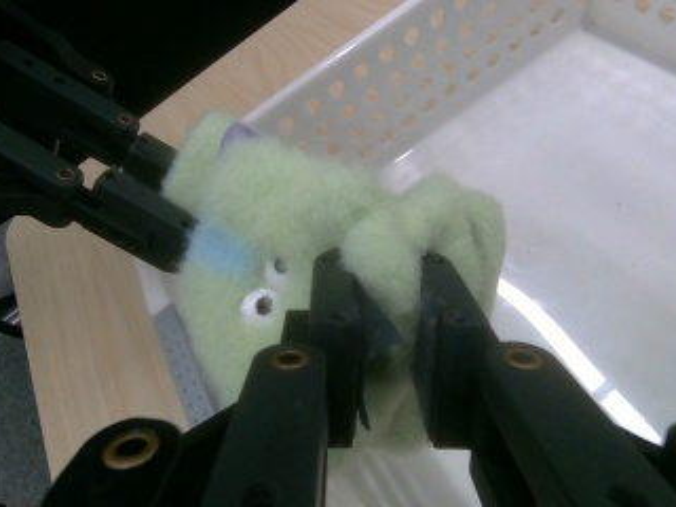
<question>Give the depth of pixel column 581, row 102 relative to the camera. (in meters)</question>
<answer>Pixel column 581, row 102 has a depth from the camera of 0.254 m.</answer>
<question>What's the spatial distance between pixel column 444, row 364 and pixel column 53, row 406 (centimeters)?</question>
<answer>Measured point to point, pixel column 444, row 364 and pixel column 53, row 406 are 29.5 cm apart.</answer>
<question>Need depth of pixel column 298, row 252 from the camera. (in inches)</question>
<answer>The estimated depth of pixel column 298, row 252 from the camera is 4.1 in.</answer>
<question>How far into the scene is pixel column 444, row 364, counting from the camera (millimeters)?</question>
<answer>Along the camera's viewing axis, pixel column 444, row 364 is 74 mm out.</answer>
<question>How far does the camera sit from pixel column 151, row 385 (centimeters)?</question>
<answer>The camera sees pixel column 151, row 385 at a depth of 26.5 cm.</answer>
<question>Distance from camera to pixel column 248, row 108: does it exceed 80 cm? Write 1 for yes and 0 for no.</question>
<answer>0</answer>
